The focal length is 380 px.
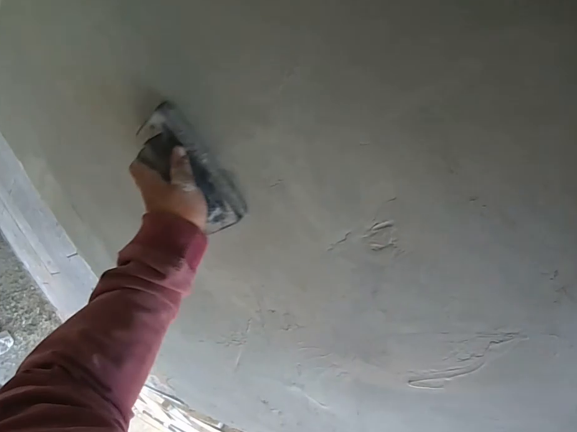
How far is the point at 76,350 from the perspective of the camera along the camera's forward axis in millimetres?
274

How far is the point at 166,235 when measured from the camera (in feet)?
1.20

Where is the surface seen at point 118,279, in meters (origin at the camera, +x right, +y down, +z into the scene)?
(-0.161, 0.061, 0.337)

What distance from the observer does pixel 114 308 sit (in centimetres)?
30.9

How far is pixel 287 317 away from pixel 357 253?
177 millimetres

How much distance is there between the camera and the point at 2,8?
46.6 centimetres

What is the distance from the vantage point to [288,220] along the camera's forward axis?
0.41 m

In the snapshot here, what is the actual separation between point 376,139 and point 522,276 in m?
0.18

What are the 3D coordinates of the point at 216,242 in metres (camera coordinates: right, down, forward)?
(-0.098, 0.036, 0.511)

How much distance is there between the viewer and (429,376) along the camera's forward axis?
0.41 metres

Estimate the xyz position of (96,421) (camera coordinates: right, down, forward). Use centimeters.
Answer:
(-12.6, 14.5, 21.2)

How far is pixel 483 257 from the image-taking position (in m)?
0.30

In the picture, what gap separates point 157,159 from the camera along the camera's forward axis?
15.89 inches

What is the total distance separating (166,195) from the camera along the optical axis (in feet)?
1.25
